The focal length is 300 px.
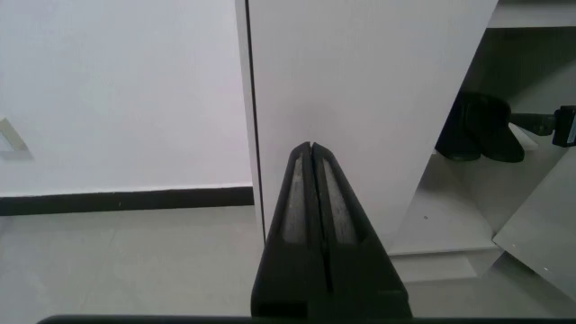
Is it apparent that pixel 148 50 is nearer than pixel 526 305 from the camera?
Yes

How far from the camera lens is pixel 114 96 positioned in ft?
2.147

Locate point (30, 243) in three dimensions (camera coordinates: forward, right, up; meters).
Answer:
(0.797, -0.702, -0.212)

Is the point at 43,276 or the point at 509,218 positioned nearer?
the point at 509,218

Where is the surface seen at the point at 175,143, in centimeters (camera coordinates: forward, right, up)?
(74.0, -27.7, 5.8)

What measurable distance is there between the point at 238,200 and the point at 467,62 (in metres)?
0.667

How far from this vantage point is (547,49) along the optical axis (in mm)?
531

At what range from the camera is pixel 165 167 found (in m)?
0.788

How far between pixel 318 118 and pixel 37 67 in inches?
24.48

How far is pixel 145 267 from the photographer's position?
0.756 m

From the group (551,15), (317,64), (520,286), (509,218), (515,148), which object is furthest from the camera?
(520,286)

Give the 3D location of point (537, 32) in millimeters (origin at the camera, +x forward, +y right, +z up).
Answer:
(549, 482, 255)

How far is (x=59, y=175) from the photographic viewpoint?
30.79 inches

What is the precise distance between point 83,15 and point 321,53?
0.509 m

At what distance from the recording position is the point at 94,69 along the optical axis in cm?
61.4

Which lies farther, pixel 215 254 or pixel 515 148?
pixel 215 254

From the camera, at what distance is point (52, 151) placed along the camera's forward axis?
28.92 inches

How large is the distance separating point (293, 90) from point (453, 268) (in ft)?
2.250

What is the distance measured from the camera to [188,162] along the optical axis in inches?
30.77

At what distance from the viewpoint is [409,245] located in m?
0.651

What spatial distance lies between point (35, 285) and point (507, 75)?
3.992ft

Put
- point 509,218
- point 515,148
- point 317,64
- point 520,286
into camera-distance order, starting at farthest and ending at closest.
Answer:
point 520,286 > point 509,218 > point 515,148 > point 317,64

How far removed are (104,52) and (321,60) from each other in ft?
1.647
